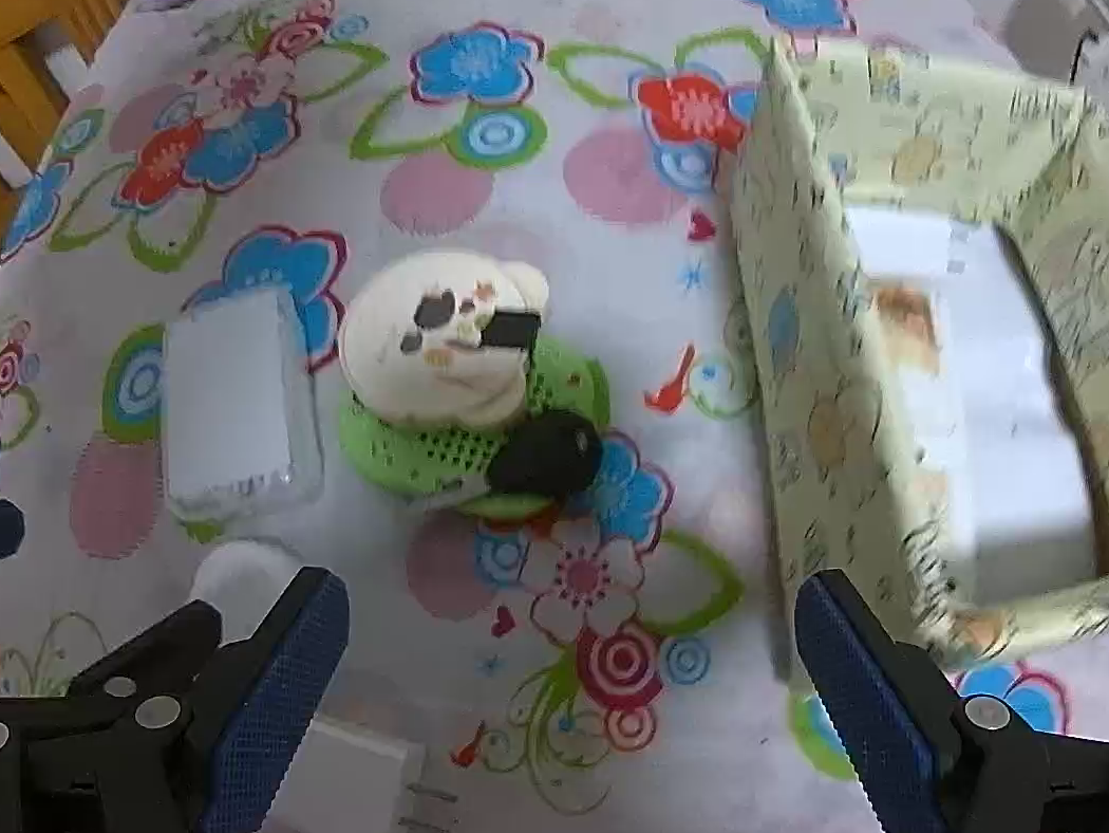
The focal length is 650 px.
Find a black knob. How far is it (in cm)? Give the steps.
Location: (549, 448)
Opposite edges: (497, 448), (600, 462)
Apparent size = √((600 − 497)² + (462 − 448)²) = 104 px
Actual size ≈ 3.6 cm
Distance from the camera = focal length × actual size ÷ apparent size = 650 × 3.6 ÷ 104 = 22.5 cm
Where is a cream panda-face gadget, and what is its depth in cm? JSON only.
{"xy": [438, 339], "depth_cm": 23.6}
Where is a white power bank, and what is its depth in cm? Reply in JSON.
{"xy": [235, 408], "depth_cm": 21.3}
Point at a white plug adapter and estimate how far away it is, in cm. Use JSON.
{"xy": [363, 789], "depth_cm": 16.6}
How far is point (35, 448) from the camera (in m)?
0.24
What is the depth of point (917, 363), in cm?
21.3
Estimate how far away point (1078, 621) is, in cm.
11.0
